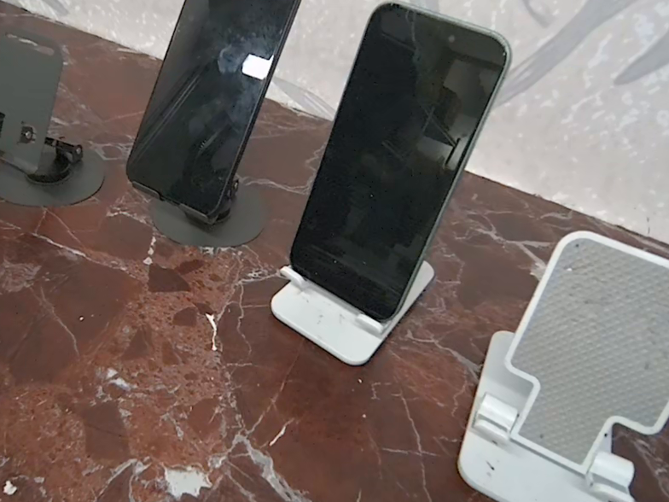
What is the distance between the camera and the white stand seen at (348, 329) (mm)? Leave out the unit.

342

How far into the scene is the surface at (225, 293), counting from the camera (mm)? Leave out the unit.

356

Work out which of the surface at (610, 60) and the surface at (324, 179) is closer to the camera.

surface at (324, 179)

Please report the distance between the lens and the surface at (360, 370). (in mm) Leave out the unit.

334

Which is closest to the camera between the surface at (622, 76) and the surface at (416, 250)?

surface at (416, 250)

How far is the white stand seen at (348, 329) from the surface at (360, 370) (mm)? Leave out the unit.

23

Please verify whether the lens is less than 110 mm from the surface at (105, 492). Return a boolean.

False

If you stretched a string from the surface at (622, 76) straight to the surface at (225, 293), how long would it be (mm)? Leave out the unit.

359

